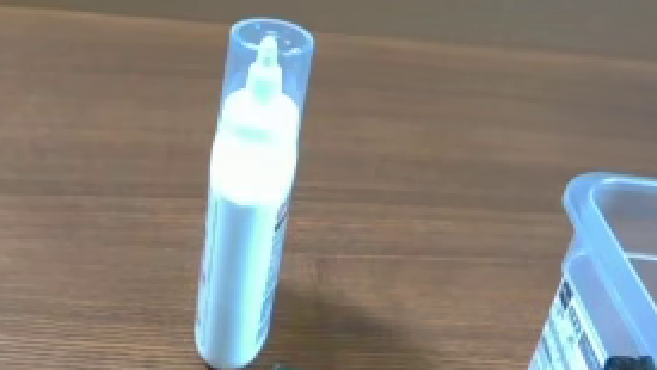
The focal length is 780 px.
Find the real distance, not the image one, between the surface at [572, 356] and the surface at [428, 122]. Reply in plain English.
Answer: About 258 mm apart.
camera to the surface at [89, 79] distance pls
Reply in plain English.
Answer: Estimated at 507 mm.
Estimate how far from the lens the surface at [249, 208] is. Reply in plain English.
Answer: 272 mm from the camera.
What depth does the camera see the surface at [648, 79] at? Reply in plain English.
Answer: About 661 mm.
